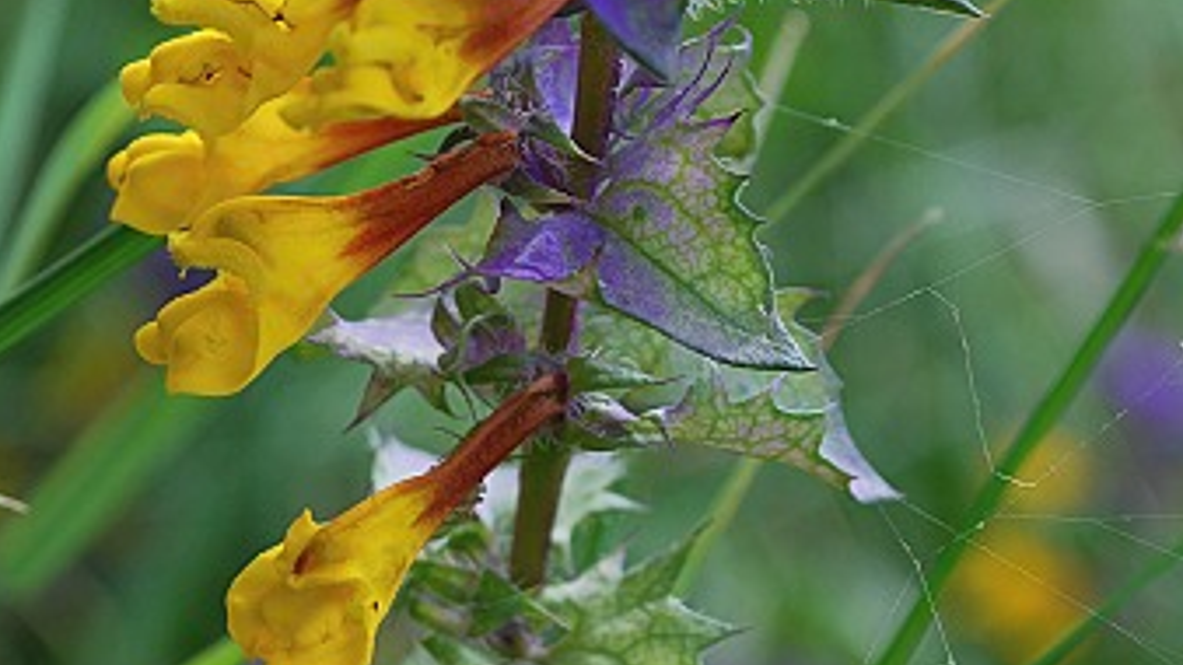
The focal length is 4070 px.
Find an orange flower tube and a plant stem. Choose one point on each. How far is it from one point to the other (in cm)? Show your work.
Orange flower tube: pixel (292, 267), depth ≈ 17.2 cm
Plant stem: pixel (544, 481), depth ≈ 18.6 cm
Gap across the image ≈ 1.5 cm
Depth gap = 18.6 - 17.2 = 1.4 cm
Distance = √(gap across the image² + depth gap²) = √(1.5² + 1.4²) = 2.1 cm
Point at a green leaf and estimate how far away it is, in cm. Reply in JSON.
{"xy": [754, 407], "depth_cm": 17.9}
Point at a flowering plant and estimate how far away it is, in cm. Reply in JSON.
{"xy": [547, 236], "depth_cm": 17.2}
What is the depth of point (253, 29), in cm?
17.2
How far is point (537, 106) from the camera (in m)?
0.179
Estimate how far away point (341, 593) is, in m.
0.171
